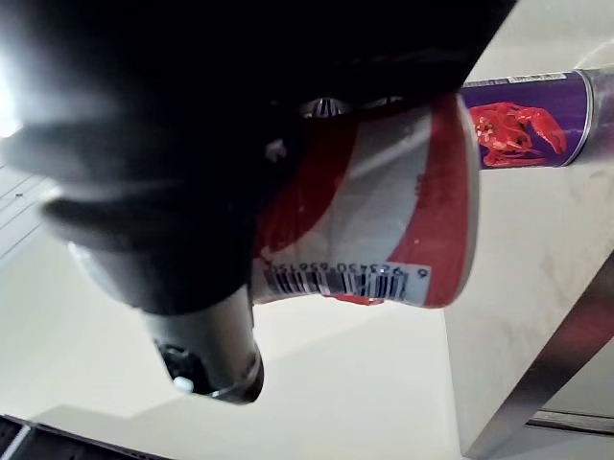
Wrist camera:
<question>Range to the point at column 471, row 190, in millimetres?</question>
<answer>70</answer>
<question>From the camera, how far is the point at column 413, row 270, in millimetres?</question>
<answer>77</answer>
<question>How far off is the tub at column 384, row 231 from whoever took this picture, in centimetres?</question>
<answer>7.6</answer>
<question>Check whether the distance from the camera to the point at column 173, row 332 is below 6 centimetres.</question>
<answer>No.</answer>
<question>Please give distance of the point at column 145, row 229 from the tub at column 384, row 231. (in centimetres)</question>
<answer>5.6</answer>
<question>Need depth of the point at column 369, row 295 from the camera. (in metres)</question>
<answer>0.083</answer>
